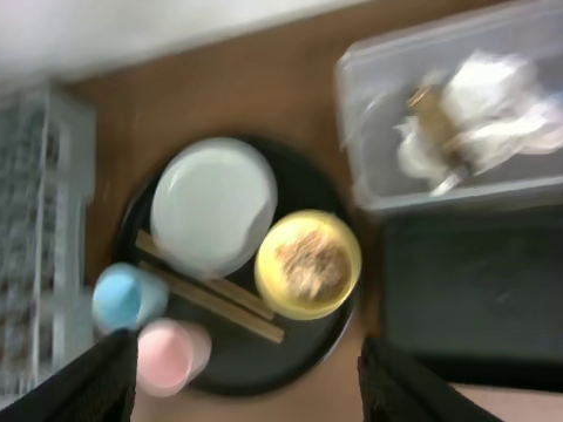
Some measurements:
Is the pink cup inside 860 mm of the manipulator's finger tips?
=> Yes.
